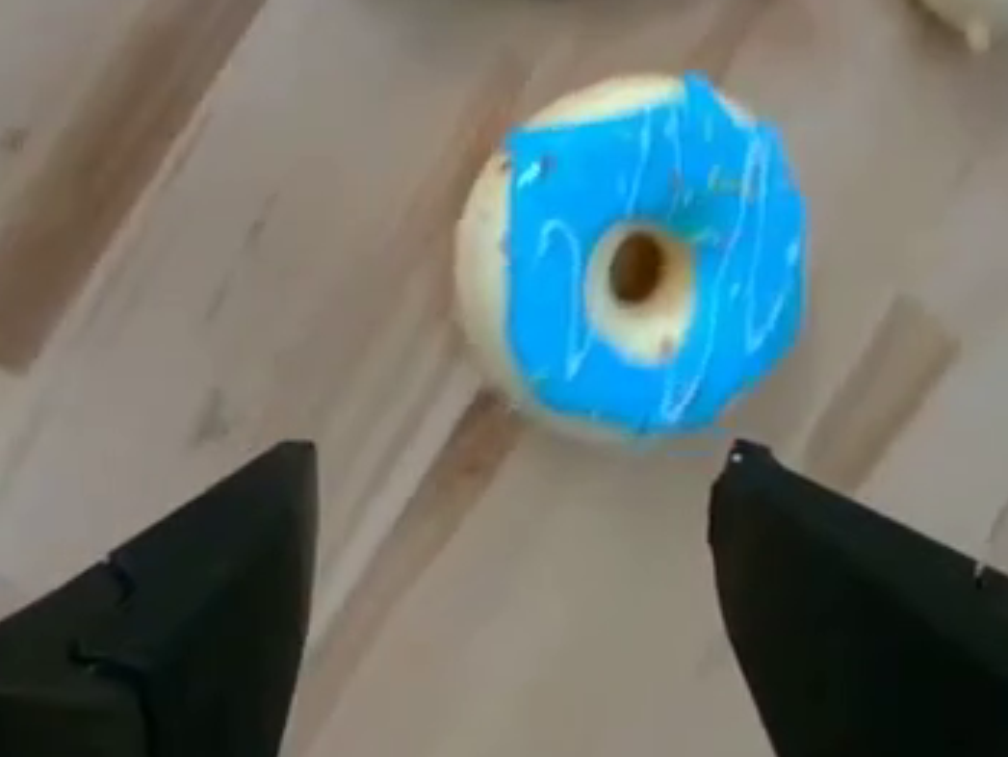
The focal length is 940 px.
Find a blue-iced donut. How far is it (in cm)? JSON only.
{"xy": [633, 255], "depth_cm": 22.3}
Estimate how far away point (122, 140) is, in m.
0.203
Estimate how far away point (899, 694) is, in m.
0.070
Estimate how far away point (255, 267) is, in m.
0.219
